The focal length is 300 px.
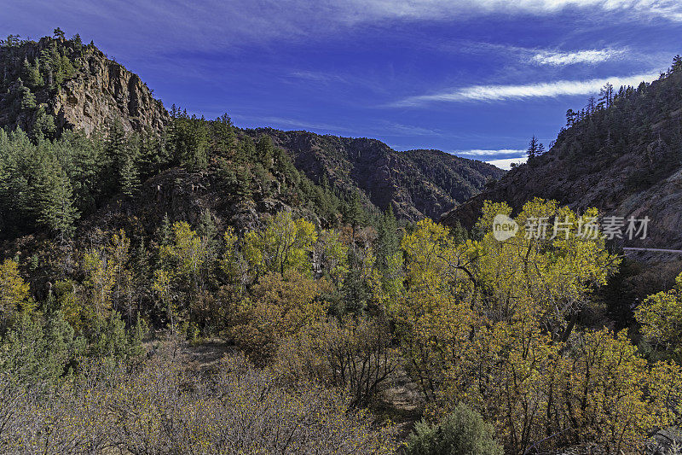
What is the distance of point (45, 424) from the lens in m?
10.8

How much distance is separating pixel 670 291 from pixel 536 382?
13515 mm

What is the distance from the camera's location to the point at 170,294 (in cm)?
3959

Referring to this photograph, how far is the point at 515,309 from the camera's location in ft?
56.8

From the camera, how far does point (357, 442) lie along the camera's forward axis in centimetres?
1120

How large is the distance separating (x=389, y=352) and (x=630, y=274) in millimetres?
28329

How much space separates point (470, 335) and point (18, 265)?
53.5m

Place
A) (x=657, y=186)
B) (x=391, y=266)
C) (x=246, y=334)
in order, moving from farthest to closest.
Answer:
(x=657, y=186), (x=391, y=266), (x=246, y=334)

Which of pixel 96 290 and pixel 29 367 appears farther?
pixel 96 290

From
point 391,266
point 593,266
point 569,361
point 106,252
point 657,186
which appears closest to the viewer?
point 569,361

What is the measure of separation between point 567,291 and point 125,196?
58414 mm

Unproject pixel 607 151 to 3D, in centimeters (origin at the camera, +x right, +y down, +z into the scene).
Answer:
(7018, -1999, 7994)

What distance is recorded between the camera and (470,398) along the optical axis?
13.8 m

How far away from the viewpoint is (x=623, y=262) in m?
30.8

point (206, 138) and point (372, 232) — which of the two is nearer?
point (206, 138)

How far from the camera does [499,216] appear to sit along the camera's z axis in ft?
101

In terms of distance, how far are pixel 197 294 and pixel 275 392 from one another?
88.8 feet

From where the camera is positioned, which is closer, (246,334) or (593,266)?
(593,266)

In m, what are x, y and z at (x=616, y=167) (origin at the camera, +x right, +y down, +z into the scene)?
(65.60, -14.20, 72.19)

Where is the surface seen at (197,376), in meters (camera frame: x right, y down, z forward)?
(-10.16, 10.55, 21.47)

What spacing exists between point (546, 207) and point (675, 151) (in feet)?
210

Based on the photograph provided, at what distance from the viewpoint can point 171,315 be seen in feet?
121

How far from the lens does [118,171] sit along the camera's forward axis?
51000 millimetres
